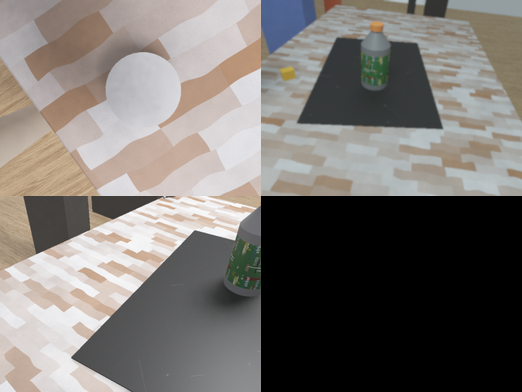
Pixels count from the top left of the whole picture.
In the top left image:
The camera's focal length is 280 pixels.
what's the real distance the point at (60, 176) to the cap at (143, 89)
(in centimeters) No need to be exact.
Approx. 104 cm
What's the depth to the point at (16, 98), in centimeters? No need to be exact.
Approx. 110 cm
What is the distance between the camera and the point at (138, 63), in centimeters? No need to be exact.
Approx. 18 cm
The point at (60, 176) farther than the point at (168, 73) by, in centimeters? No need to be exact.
Approx. 95 cm
